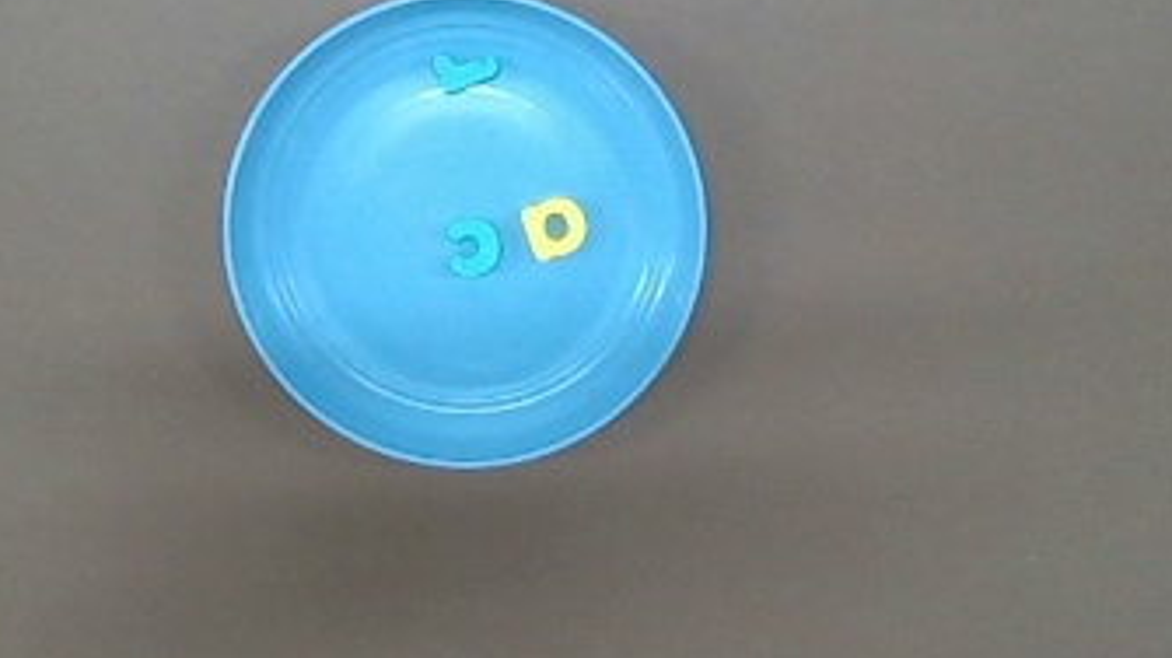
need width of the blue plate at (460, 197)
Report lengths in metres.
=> 0.195 metres
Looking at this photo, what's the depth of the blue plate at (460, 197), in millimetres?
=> 570 millimetres
